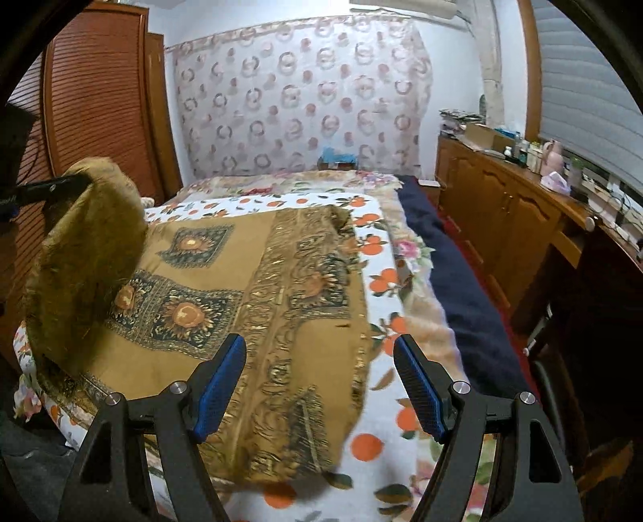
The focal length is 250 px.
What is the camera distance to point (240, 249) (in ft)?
1.069

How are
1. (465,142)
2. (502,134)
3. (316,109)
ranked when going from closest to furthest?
(502,134) → (465,142) → (316,109)

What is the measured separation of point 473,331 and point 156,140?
5.844ft

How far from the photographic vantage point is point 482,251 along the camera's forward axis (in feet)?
4.244

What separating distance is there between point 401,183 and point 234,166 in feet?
5.031

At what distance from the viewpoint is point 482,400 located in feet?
0.216

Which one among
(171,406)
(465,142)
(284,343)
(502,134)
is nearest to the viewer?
(171,406)

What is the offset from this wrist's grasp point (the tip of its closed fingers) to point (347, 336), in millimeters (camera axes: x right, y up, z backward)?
(24, -16, -85)

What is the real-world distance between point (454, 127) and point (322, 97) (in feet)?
3.567

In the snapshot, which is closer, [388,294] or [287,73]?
[388,294]

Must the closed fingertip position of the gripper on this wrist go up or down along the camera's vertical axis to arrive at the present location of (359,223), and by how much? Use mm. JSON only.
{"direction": "up", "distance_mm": 119}

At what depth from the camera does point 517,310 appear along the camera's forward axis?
3.113ft

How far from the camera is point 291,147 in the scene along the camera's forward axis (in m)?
1.934

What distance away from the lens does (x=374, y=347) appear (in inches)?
8.55

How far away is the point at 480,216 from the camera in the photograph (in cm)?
129.0

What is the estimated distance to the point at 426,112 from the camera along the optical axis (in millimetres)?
1599

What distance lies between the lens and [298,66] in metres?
1.476

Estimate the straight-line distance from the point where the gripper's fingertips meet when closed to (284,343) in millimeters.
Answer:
86

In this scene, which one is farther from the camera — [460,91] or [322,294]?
[460,91]

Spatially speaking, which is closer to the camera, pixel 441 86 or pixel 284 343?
pixel 284 343

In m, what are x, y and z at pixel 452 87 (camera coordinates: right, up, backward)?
(1.099, 1.560, -1.396)

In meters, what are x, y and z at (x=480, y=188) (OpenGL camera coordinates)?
(0.998, 0.541, -1.241)

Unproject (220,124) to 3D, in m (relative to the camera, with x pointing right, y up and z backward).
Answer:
(-0.879, 1.356, -1.814)

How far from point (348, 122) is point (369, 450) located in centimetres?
213.9

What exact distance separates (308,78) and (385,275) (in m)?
2.025

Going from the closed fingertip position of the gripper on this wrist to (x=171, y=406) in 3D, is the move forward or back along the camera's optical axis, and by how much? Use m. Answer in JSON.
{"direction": "back", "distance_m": 0.066}

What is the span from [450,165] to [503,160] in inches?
22.08
